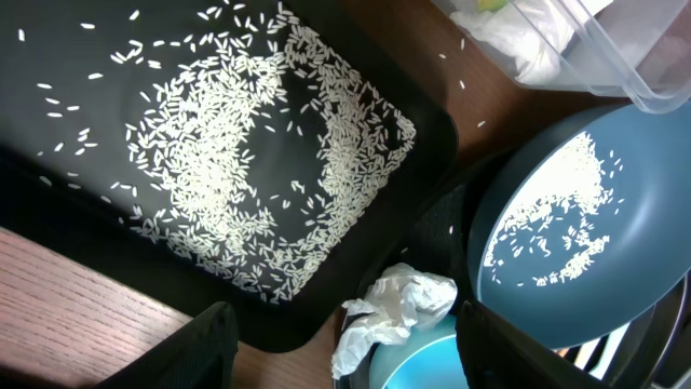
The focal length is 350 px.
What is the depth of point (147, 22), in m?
0.188
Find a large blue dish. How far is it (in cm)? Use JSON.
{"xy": [567, 312], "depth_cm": 30.2}
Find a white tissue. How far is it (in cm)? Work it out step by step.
Pixel: (411, 296)
Opposite edges: (370, 287), (402, 344)
Span in the image = sqrt((402 - 370)^2 + (344 - 287)^2) = 65 px
True span: about 4.5 cm
Depth = focal length * true span / span in the image = 350 * 4.5 / 65 = 24.2 cm
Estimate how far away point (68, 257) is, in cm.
18.3
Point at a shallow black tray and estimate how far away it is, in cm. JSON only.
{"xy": [63, 219], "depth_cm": 19.5}
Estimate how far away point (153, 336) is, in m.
0.242
